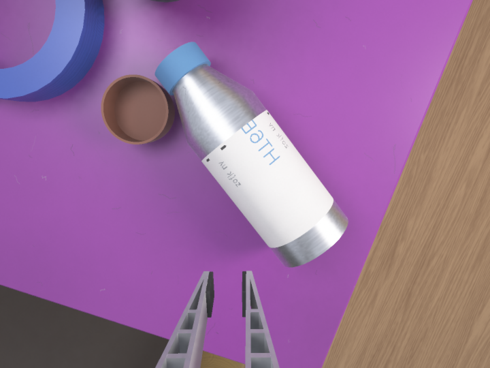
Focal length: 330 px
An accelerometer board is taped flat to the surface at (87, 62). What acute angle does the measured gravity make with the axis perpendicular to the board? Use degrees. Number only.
90
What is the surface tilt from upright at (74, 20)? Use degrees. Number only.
90
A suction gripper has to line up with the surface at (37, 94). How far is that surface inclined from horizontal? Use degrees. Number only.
89
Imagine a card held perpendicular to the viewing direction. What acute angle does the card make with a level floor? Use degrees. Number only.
9
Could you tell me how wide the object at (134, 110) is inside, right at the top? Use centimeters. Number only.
4
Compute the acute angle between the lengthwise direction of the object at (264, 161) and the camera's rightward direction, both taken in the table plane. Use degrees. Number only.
52
